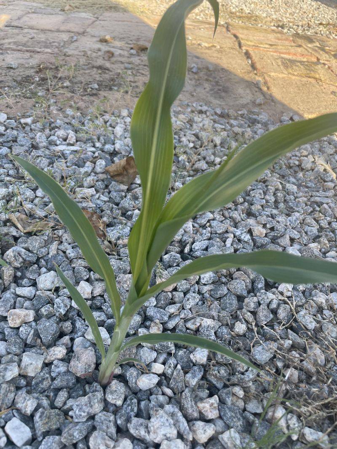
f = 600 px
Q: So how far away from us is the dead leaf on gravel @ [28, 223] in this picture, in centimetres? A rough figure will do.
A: About 64 cm.
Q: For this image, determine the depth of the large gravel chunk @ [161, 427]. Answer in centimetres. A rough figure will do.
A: About 47 cm.
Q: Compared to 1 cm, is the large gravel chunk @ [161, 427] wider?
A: Yep.
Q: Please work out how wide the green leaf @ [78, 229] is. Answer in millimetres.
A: About 17 mm.
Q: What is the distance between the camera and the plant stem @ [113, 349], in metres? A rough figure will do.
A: About 0.47 m.
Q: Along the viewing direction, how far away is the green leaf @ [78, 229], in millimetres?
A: About 460 mm.
